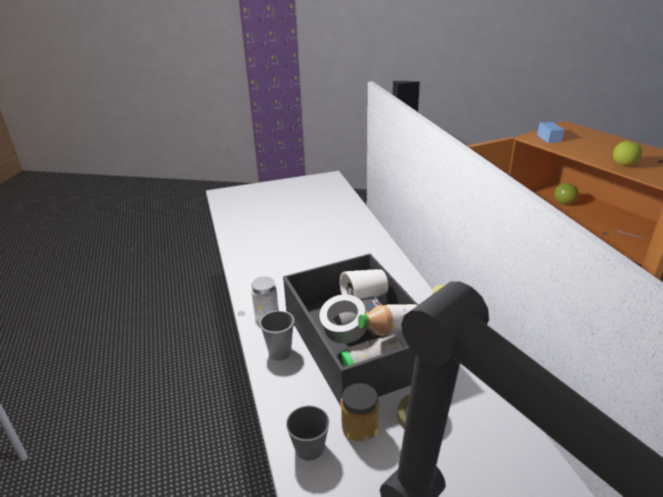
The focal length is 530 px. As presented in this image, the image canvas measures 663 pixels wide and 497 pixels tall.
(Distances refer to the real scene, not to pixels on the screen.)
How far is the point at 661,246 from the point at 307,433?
97.3 centimetres

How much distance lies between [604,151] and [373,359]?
1088mm

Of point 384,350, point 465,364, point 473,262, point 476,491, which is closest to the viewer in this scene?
point 465,364

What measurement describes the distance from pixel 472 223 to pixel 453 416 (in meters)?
0.58

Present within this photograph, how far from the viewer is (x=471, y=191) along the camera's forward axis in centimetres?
148.0

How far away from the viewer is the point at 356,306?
49.11 inches

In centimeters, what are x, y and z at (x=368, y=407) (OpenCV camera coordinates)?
(7.3, 31.4, 104.8)

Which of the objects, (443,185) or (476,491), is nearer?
(476,491)

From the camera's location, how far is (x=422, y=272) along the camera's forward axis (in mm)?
1920

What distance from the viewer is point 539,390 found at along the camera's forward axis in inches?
23.46

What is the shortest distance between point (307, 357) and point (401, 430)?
1.002 feet

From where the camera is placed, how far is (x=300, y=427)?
109.1cm

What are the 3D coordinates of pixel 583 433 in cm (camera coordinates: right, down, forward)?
(27.1, 19.9, 57.0)

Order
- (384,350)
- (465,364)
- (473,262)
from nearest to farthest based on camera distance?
(465,364) → (384,350) → (473,262)

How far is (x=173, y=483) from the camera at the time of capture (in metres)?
2.06

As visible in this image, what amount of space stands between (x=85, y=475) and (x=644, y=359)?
6.704 ft

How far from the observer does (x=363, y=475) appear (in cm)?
102.8

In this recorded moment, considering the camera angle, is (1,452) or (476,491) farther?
(1,452)

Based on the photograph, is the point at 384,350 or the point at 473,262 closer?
the point at 384,350

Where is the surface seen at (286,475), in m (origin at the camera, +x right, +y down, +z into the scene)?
(-0.088, 0.442, 1.033)

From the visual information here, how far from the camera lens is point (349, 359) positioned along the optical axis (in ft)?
3.90

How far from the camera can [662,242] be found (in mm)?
1311

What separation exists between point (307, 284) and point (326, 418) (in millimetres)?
455
